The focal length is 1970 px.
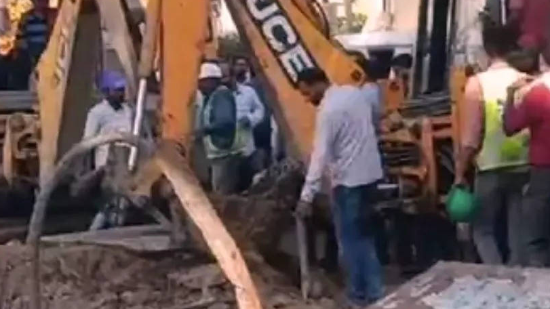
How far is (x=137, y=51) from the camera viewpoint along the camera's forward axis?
12.8 meters

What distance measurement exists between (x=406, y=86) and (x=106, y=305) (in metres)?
3.67

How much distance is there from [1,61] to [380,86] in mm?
4384

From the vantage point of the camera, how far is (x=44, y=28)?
1654 centimetres

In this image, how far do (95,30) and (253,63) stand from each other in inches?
70.2

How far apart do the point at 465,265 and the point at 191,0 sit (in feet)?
14.5

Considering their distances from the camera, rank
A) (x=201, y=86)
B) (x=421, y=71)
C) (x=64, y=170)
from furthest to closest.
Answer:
(x=201, y=86) → (x=421, y=71) → (x=64, y=170)

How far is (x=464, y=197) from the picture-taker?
11409mm

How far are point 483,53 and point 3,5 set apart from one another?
19.6ft

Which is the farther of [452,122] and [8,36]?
[8,36]

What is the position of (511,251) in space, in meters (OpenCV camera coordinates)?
(1.37, 0.57, 11.45)

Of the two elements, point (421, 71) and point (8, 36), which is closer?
point (421, 71)

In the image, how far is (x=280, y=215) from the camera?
12.8m

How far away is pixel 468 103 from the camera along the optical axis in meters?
11.4

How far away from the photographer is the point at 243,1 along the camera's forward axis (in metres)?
12.6

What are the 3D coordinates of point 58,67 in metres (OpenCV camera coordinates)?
(-1.56, -0.63, 14.20)

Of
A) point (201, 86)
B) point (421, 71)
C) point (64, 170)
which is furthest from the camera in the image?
point (201, 86)

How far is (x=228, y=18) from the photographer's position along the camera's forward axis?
557 inches

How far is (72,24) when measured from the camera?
13955mm

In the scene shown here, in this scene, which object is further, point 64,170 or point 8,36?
point 8,36

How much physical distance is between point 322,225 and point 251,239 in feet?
1.52

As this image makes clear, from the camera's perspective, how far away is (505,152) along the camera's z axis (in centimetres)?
1141

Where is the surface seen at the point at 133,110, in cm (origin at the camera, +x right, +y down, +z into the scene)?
(-90, -28, 1251)
